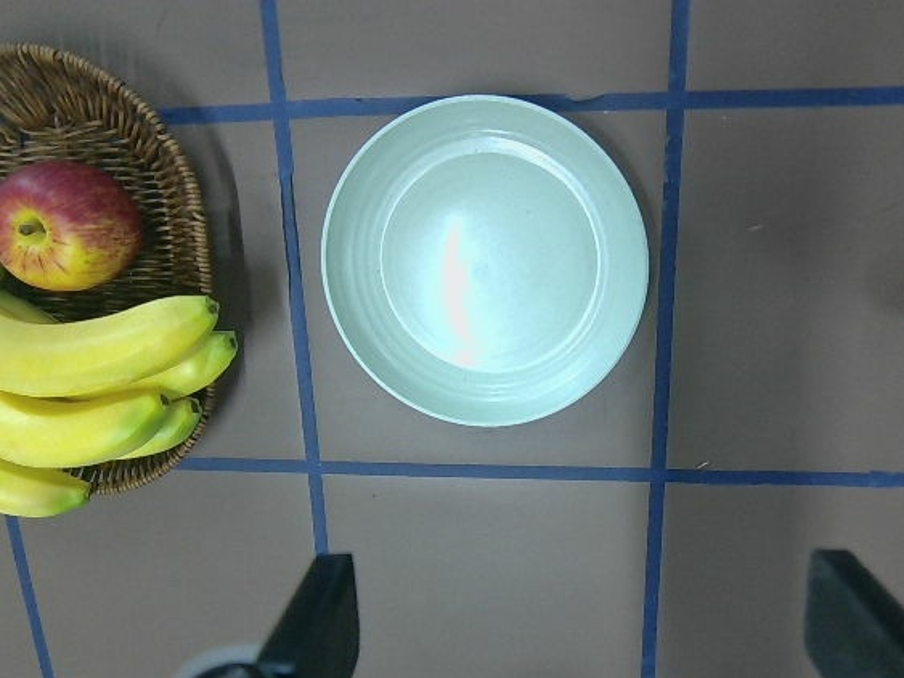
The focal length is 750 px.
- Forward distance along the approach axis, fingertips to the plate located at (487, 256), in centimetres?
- approx. 32.5 cm
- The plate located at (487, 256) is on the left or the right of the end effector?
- left
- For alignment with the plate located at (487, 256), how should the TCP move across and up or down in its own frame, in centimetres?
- left: 4.4 cm, up: 5.2 cm
